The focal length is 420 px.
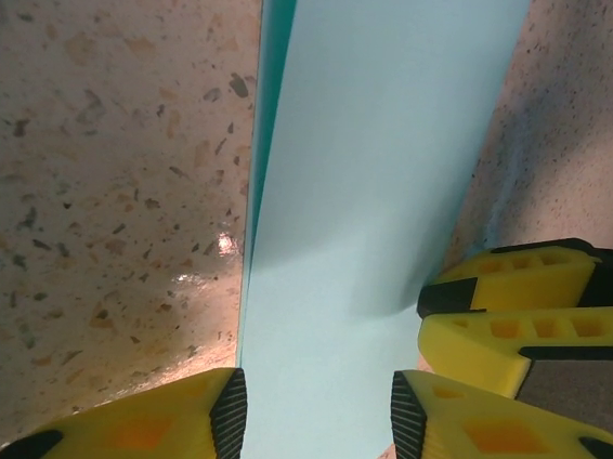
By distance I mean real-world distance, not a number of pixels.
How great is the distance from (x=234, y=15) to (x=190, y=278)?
5.3 cm

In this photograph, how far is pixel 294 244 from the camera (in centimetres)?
10.9

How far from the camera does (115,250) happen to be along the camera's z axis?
0.255ft

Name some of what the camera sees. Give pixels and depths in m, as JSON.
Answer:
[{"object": "small bright glint", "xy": [224, 244], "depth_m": 0.094}]

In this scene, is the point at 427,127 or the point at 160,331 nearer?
the point at 160,331

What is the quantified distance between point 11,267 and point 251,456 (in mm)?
98

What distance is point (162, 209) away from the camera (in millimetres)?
81

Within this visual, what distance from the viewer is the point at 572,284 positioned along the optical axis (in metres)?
0.155

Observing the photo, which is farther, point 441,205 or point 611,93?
point 611,93

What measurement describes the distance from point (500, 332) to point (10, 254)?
0.135m

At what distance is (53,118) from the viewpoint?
0.209 ft

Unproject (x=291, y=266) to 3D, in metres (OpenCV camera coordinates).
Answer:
(-0.004, 0.010, 0.112)

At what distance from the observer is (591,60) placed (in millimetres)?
196

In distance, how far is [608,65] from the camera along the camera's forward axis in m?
0.214

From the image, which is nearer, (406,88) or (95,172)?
(95,172)

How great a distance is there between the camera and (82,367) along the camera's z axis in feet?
0.271

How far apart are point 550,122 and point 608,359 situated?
0.121 m

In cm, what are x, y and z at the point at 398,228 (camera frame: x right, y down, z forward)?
(3.0, 0.0, 13.9)
